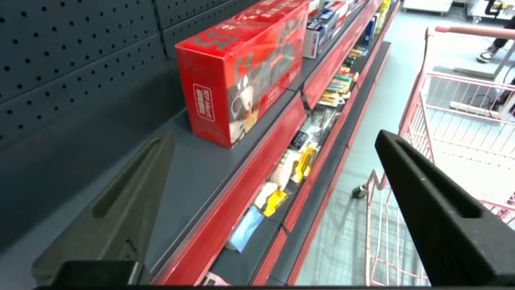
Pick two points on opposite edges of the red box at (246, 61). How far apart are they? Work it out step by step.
True span ≈ 13.3 cm
Edges: (226, 20), (270, 107)
Span in pixels = √((270 - 226)² + (107 - 20)²) = 97 px
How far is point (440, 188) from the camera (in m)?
0.09
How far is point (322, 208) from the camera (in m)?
1.24
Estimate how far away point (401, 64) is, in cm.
248.7
